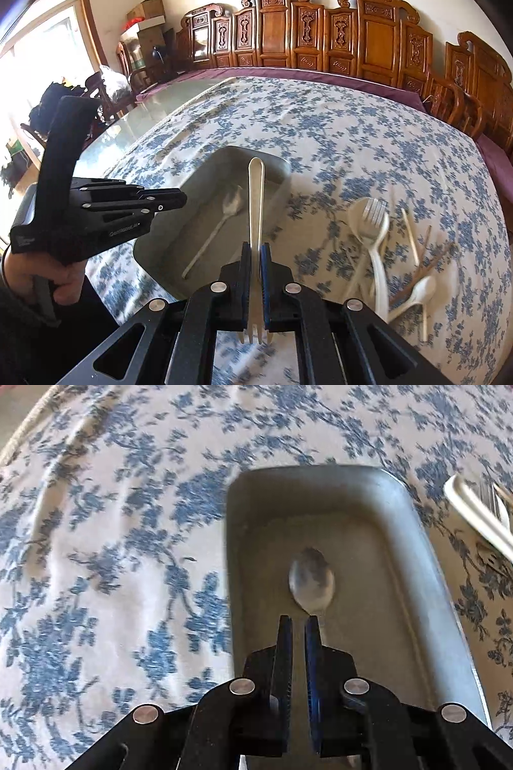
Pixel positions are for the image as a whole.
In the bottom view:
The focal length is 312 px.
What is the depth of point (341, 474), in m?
0.22
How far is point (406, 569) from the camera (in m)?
0.21
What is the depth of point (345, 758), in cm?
15.4
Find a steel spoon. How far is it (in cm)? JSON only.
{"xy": [312, 581], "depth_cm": 21.5}
